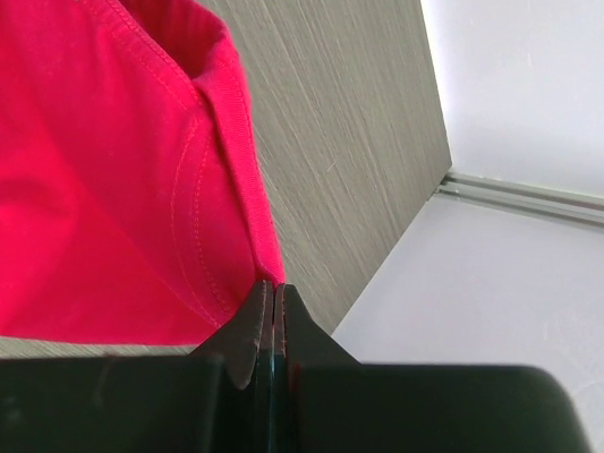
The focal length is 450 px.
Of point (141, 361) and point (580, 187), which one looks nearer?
point (141, 361)

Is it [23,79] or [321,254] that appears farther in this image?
[321,254]

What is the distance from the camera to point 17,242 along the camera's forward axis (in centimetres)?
21.6

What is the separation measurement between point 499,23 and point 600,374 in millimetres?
378

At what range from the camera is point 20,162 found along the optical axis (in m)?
0.216

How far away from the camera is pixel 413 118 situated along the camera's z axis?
1.753ft

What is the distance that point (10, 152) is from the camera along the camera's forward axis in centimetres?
21.4

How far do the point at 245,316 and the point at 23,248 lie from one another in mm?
171

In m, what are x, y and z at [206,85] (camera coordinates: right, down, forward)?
(-0.035, -0.051, 0.161)

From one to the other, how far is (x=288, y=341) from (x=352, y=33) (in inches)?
15.36

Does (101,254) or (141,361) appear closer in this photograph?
(141,361)

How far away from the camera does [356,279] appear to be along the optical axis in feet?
1.741

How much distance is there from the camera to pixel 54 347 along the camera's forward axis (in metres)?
0.281

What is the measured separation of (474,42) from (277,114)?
0.275 meters

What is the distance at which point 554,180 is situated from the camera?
59.0 cm

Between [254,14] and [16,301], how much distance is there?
0.834 feet

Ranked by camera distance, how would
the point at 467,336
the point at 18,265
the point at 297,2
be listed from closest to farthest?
the point at 18,265 < the point at 297,2 < the point at 467,336

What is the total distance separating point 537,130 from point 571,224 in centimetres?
13.4

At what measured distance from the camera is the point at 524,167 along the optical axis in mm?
599

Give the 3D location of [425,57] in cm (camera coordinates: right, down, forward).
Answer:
(14.2, -19.5, 52.0)

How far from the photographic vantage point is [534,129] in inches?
21.62

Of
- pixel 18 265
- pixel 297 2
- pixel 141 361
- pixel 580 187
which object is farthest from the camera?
pixel 580 187

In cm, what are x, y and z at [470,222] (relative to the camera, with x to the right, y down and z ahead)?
(23.9, -0.5, 64.0)
